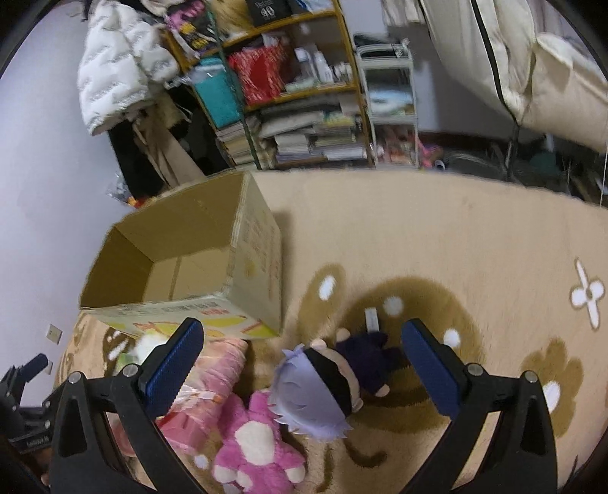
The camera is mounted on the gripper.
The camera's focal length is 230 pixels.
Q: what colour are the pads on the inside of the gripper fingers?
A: dark blue
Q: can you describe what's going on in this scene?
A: a black two-fingered gripper with blue pads is reaching over a beige patterned blanket with an open cardboard box and some soft toys on it. behind that there's a cluttered shelf with papers and bags, plus a white puffy jacket hanging on the left.
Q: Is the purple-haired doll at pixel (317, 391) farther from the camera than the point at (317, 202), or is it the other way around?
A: point at (317, 202)
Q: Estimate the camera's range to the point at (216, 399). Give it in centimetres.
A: 15.2
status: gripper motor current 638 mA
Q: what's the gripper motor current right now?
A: the gripper motor current is 638 mA.
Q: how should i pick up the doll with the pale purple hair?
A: gently squeeze it around its soft body
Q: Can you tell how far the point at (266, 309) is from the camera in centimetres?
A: 20.3
